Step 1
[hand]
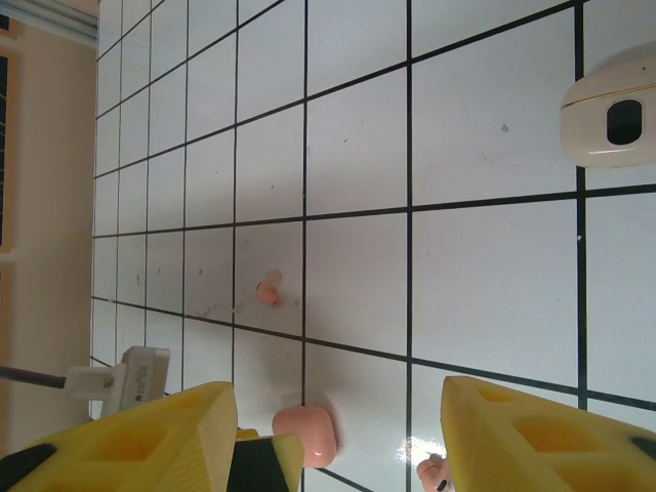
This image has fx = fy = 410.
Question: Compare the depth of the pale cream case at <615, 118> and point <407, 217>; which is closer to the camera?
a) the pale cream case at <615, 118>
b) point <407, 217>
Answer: a

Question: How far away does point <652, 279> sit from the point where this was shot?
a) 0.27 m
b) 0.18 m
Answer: b

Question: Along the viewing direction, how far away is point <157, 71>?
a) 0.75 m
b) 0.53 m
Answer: b

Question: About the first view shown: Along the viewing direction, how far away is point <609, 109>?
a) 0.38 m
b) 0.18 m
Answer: b

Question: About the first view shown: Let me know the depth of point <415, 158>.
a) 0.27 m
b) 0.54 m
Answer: a

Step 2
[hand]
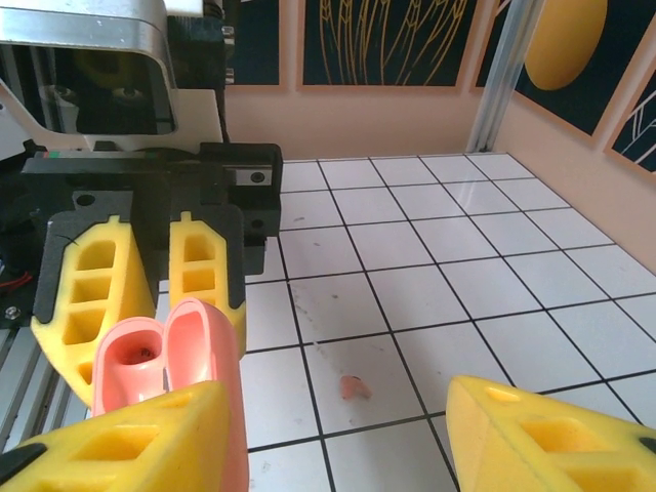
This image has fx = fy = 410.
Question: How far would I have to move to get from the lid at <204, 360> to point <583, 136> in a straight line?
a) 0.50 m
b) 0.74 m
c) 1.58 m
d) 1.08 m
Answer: b

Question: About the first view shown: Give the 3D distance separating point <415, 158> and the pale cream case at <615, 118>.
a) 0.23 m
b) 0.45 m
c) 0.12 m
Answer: c

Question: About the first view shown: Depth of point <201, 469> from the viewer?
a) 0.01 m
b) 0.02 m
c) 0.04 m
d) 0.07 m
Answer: d

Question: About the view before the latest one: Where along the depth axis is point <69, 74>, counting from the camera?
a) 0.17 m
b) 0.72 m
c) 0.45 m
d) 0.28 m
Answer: b

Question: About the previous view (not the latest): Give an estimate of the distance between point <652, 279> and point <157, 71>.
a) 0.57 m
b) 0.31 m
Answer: a

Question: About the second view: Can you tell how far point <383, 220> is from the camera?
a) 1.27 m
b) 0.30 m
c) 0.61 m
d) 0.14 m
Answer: c

